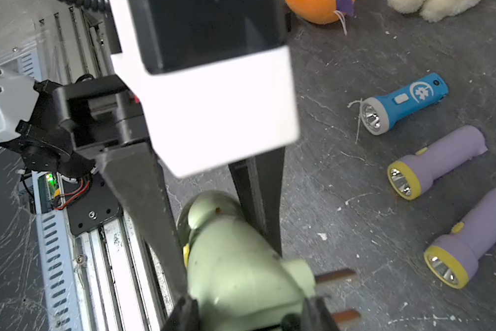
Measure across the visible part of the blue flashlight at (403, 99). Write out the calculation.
True span ≈ 12.1 cm
Edge pixels: (362, 123), (441, 77)
Span in pixels = √((441 - 362)² + (123 - 77)²) = 91 px
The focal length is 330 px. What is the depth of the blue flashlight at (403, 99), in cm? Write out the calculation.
Depth = focal length · true span / span in pixels = 330 · 12.1 / 91 = 43.9 cm
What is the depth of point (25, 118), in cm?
36.5
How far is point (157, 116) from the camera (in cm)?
7.1
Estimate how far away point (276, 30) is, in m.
0.070
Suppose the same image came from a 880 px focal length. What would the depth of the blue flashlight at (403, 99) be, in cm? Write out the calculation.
Depth = focal length · true span / span in pixels = 880 · 12.1 / 91 = 117.0 cm
